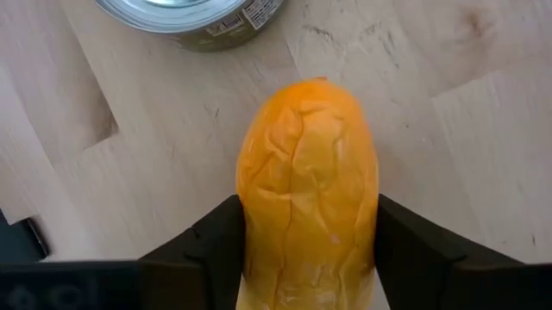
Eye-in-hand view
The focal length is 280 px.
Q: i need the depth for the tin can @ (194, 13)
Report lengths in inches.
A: 3.8 in
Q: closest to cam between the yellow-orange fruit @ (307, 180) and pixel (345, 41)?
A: the yellow-orange fruit @ (307, 180)
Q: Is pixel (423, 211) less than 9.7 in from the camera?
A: yep
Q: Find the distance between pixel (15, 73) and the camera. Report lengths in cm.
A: 14.0 cm
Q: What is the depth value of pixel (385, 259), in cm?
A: 8.6 cm
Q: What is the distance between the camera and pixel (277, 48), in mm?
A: 123 mm
